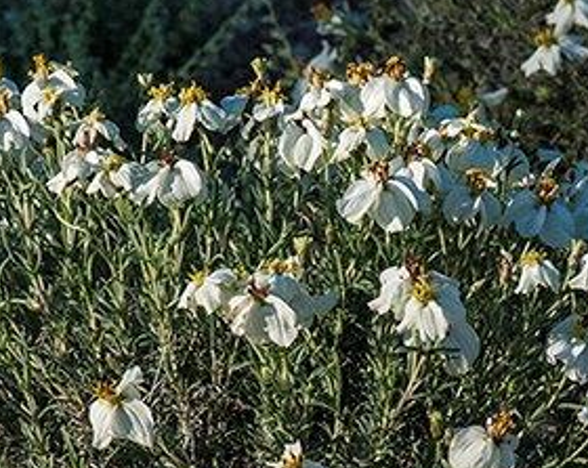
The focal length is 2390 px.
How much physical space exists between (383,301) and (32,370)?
61cm

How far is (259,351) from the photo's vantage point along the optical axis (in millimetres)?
3570

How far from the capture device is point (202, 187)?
3674 millimetres

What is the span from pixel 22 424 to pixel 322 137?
65 centimetres

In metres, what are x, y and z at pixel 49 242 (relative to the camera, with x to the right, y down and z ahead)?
(-0.39, 0.01, 3.84)

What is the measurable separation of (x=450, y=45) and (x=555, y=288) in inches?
93.9

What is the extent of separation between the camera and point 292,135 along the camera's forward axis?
12.4ft

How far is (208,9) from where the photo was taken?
705 centimetres

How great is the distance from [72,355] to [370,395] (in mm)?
489

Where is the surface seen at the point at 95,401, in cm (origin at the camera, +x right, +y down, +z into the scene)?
(-29, 25, 348)

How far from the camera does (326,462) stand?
363cm

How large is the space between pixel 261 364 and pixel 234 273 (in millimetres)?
205

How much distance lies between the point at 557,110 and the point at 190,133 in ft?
6.86

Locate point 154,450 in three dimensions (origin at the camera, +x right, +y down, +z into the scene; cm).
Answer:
(-21, 32, 357)

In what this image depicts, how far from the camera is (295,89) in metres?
6.02

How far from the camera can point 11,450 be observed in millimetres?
3839

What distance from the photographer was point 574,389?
3.78 metres

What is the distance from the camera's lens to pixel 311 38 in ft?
23.5
